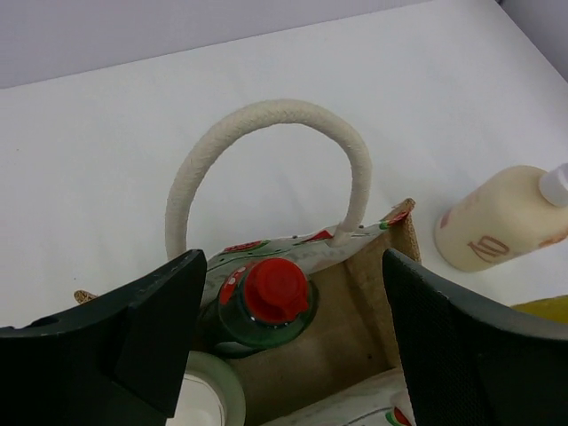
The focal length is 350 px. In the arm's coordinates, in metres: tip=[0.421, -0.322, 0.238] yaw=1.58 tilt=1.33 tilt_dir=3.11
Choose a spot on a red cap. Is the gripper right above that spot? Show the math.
Red cap: at (275, 283)
Spot straight below the gripper: (288, 263)
Offset right in the image ≈ -0.006 m
Offset up in the image ≈ -0.009 m
Image right, in the arm's axes = (cos(yaw), sin(yaw)) = (cos(1.58), sin(1.58)) = (-0.009, 1.000)
Image up, in the arm's axes = (-sin(yaw), cos(yaw)) = (-1.000, -0.009)
Move = offset right · image right + offset up · image up = -0.006 · (-0.009, 1.000) + (-0.009) · (-1.000, -0.009) = (0.009, -0.006) m
Goal = tip + move = (0.421, -0.322) + (0.009, -0.006) = (0.430, -0.328) m
Length of the move = √(0.009² + (-0.006)²) = 0.011 m
Lined up (within 0.02 m)? 0.011 < 0.02, so yes
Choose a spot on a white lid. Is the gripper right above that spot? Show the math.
White lid: at (553, 185)
Spot straight below the gripper: (288, 263)
Offset right in the image ≈ 0.217 m
Offset up in the image ≈ 0.091 m
Image right, in the arm's axes = (cos(yaw), sin(yaw)) = (cos(1.58), sin(1.58)) = (-0.009, 1.000)
Image up, in the arm's axes = (-sin(yaw), cos(yaw)) = (-1.000, -0.009)
Move = offset right · image right + offset up · image up = 0.217 · (-0.009, 1.000) + 0.091 · (-1.000, -0.009) = (-0.093, 0.216) m
Goal = tip + move = (0.421, -0.322) + (-0.093, 0.216) = (0.328, -0.106) m
Length of the move = √((-0.093)² + 0.216²) = 0.235 m
Lined up (within 0.02 m)? 0.235 ≥ 0.02, so no
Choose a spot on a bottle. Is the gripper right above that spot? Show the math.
Bottle: at (513, 216)
Spot straight below the gripper: (288, 263)
Offset right in the image ≈ 0.203 m
Offset up in the image ≈ 0.078 m
Image right, in the arm's axes = (cos(yaw), sin(yaw)) = (cos(1.58), sin(1.58)) = (-0.009, 1.000)
Image up, in the arm's axes = (-sin(yaw), cos(yaw)) = (-1.000, -0.009)
Move = offset right · image right + offset up · image up = 0.203 · (-0.009, 1.000) + 0.078 · (-1.000, -0.009) = (-0.080, 0.202) m
Goal = tip + move = (0.421, -0.322) + (-0.080, 0.202) = (0.341, -0.120) m
Length of the move = √((-0.080)² + 0.202²) = 0.217 m
Lined up (within 0.02 m)? 0.217 ≥ 0.02, so no
